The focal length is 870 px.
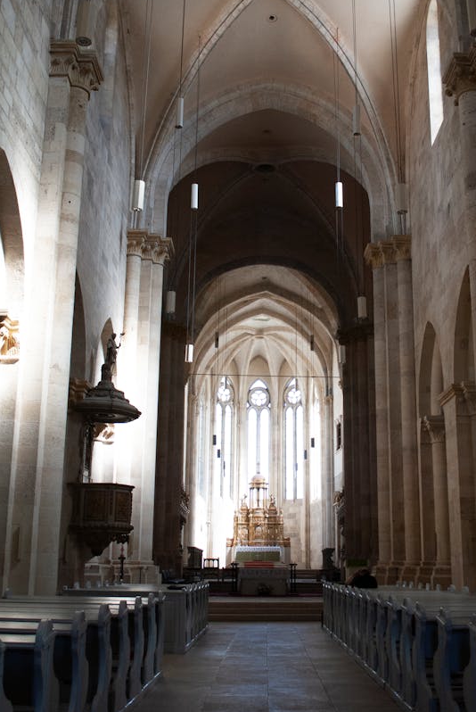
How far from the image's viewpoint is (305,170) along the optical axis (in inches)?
1078

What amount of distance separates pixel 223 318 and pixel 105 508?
2503 centimetres

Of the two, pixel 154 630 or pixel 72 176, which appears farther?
pixel 72 176

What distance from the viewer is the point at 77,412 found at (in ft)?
49.5

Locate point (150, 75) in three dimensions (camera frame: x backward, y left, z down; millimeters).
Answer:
(-20173, 2043, -6526)

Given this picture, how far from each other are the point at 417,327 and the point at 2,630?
15009 mm

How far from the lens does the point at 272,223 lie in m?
30.5

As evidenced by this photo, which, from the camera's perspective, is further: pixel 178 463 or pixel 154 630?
pixel 178 463

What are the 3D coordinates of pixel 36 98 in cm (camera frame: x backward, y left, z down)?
(-1207, 280, -357)

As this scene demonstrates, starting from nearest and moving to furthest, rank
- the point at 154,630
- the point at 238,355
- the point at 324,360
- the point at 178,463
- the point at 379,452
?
1. the point at 154,630
2. the point at 379,452
3. the point at 178,463
4. the point at 324,360
5. the point at 238,355

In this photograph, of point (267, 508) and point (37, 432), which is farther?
point (267, 508)

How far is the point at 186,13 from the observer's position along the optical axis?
19293 mm

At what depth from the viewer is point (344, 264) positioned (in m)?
29.3

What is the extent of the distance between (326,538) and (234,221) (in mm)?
17161

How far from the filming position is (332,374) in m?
39.0

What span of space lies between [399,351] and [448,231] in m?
4.80

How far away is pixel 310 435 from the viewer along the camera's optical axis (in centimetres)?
4616

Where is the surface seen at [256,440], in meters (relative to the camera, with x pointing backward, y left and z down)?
(-47.96, -1.01, 4.62)

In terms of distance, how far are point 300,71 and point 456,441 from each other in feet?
37.0

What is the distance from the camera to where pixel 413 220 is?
1967cm

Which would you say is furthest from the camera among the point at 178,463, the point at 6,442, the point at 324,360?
the point at 324,360

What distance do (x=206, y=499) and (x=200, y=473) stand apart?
5.81 feet

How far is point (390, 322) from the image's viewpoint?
20.3 metres
